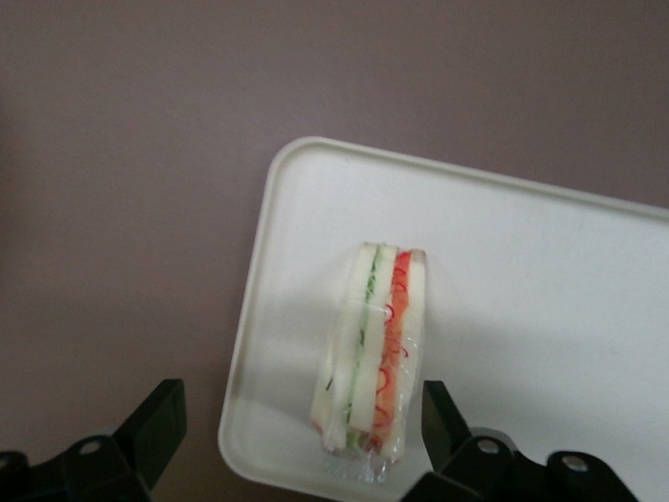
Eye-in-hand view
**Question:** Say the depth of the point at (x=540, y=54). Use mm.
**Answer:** 289 mm

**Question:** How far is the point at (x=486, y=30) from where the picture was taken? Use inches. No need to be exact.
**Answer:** 11 in

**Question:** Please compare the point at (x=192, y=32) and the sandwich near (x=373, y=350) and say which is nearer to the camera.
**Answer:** The sandwich near (x=373, y=350)

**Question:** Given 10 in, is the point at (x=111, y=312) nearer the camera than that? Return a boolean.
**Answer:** False

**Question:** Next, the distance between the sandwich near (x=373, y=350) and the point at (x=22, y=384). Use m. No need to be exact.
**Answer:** 0.29 m

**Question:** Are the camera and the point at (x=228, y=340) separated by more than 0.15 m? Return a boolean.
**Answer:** True

